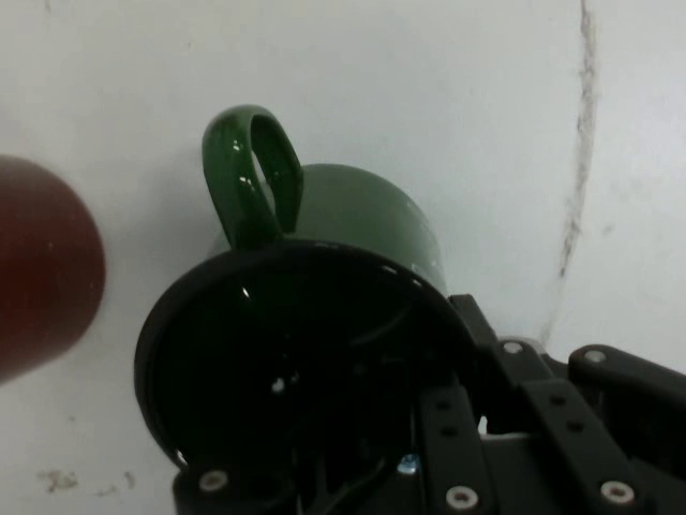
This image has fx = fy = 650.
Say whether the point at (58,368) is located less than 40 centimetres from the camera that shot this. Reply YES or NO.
YES
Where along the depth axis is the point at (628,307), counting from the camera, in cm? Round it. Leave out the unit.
24
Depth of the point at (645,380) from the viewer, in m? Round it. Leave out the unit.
0.14
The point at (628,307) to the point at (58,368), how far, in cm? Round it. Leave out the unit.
22
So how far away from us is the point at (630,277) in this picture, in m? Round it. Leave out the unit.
0.24
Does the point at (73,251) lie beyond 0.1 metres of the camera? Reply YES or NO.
YES
